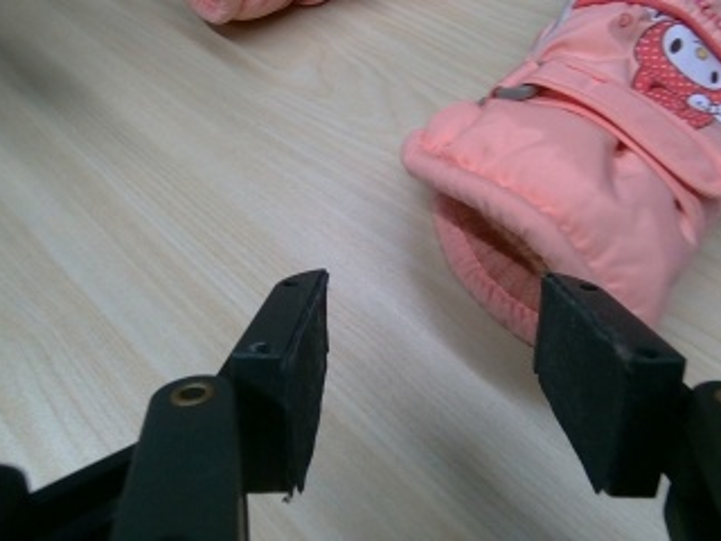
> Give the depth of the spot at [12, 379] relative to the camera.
About 16.0 cm from the camera.
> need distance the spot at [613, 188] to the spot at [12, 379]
They're about 18.7 cm apart.
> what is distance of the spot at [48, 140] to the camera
21.8 cm.
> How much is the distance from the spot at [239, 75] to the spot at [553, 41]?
Around 13.9 cm.
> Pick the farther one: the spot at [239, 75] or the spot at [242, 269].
The spot at [239, 75].
